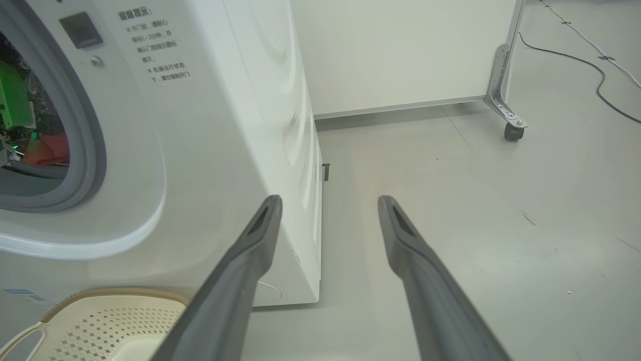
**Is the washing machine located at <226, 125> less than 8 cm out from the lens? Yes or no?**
No.

